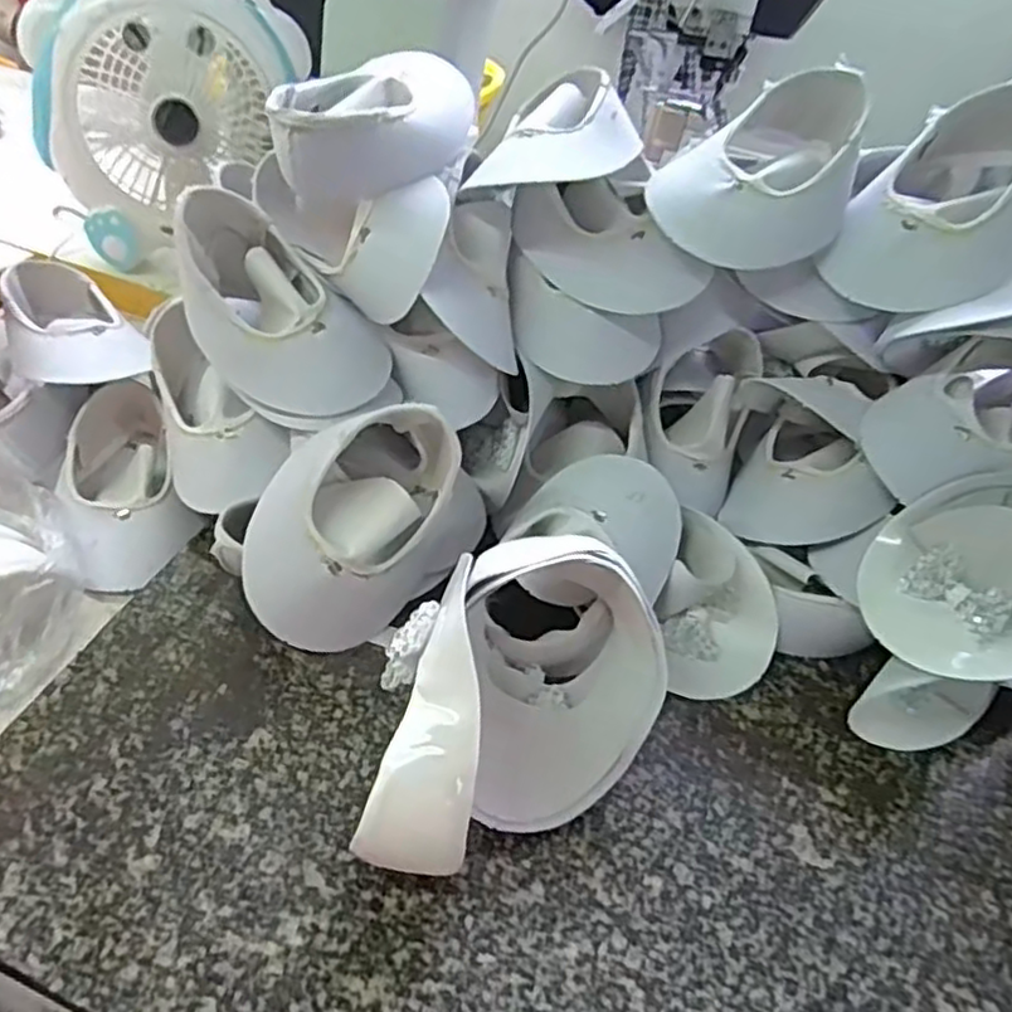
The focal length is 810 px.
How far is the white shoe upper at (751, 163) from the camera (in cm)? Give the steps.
Edge pixels: (659, 229), (862, 76)
True size: about 16.8 cm
Size in pixels = sqrt((862 - 659)^2 + (229 - 76)^2) = 254 px
Distance from the camera = focal length * true size / size in pixels = 810 * 16.8 / 254 = 53.6 cm
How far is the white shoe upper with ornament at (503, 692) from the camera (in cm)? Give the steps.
Edge pixels: (574, 534), (444, 875)
True size: about 18.9 cm
Size in pixels = sqrt((574 - 444)^2 + (875 - 534)^2) = 365 px
Distance from the camera = focal length * true size / size in pixels = 810 * 18.9 / 365 = 41.9 cm
